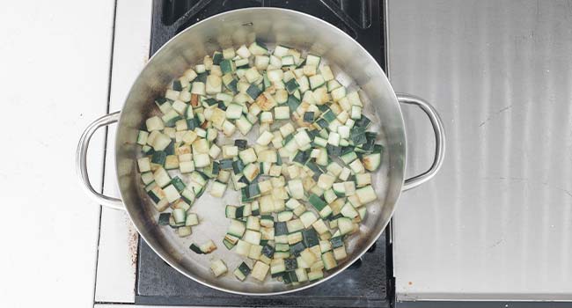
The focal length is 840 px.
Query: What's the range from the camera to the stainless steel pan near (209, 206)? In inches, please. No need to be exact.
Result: 41 inches, roughly.
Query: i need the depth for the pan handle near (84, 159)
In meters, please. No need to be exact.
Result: Looks like 0.93 meters.
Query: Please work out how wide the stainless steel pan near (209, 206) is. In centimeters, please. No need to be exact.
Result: Just about 35 centimeters.
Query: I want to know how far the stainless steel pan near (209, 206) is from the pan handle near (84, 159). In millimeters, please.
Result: About 176 millimeters, straight-line.
